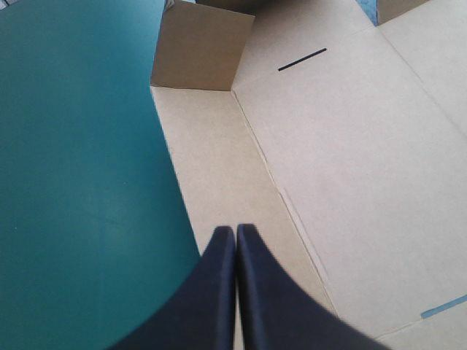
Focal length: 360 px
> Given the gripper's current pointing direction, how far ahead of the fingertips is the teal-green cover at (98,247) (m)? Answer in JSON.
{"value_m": 0.212}
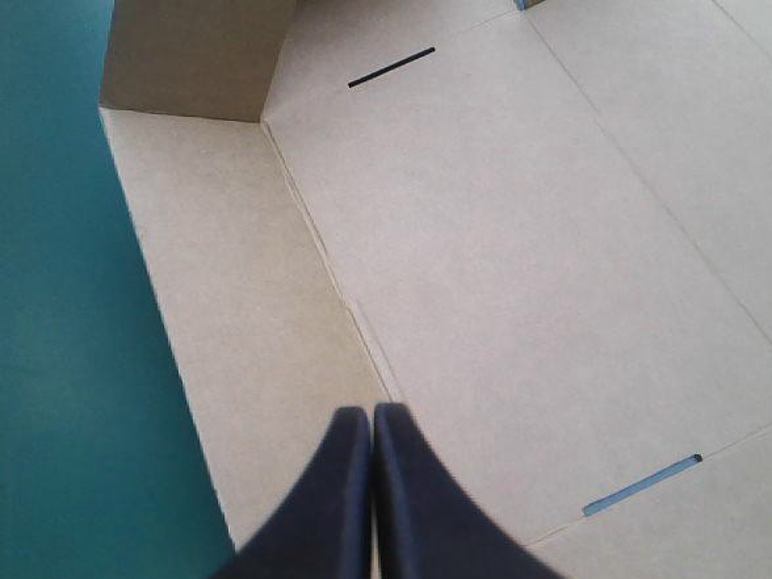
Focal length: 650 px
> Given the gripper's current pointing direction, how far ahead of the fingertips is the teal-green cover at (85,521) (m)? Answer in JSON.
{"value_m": 0.159}
